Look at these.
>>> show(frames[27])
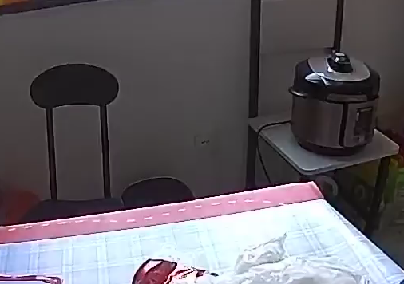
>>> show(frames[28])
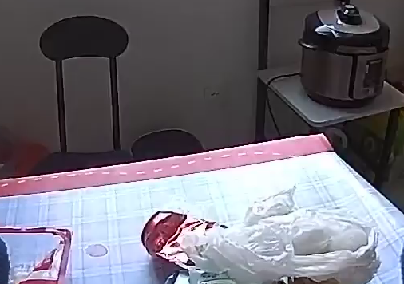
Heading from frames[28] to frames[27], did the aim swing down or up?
up
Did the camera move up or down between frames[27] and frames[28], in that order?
down
